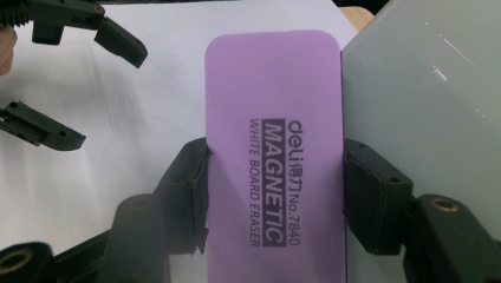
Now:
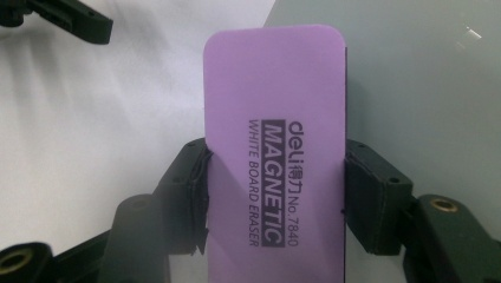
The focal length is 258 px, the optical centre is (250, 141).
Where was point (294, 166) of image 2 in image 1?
moved
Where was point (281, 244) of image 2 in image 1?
moved
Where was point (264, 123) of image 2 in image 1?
moved
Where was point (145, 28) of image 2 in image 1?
[124, 98]
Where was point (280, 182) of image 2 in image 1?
moved
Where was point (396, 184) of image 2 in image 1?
on the gripper
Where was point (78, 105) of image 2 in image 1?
[42, 189]
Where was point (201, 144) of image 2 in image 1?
on the gripper
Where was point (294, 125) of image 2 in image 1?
moved
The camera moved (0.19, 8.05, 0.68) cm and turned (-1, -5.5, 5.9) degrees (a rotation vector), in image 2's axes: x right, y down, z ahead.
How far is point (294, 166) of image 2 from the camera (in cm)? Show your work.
Same point in image 1: it moved, so can't triangulate
Depth by eye ≈ 8.0 cm
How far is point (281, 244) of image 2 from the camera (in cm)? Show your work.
Same point in image 1: it moved, so can't triangulate
Depth by eye ≈ 8.1 cm
